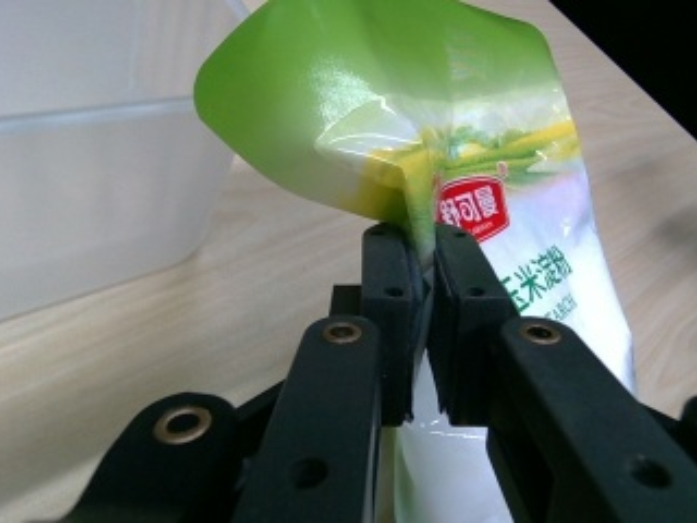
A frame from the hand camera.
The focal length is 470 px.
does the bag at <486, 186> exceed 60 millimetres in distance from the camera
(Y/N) Y.
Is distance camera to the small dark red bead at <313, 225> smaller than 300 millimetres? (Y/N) No small dark red bead in view.
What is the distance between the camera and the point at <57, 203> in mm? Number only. 121
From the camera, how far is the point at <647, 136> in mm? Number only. 440
